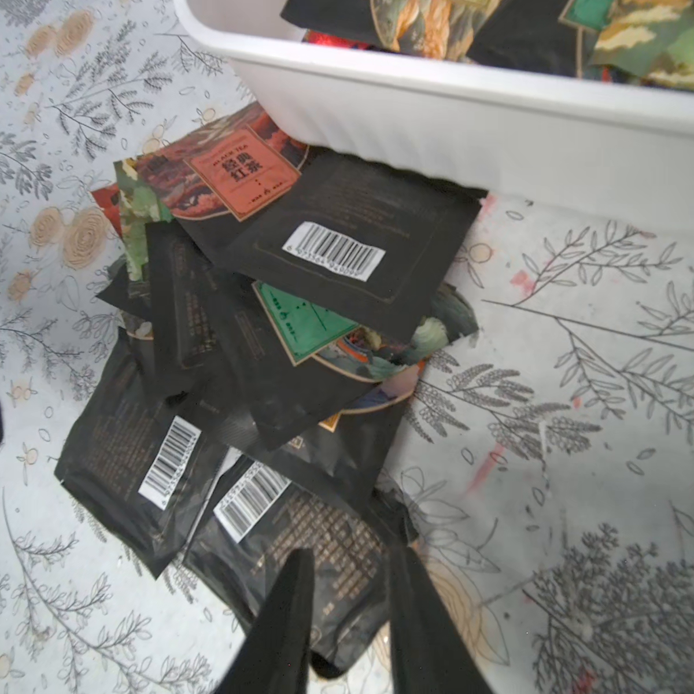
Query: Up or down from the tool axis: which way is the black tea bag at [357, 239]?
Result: You'd move up.
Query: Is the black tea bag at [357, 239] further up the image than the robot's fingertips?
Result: Yes.
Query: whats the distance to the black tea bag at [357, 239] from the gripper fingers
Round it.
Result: 0.10 metres away.
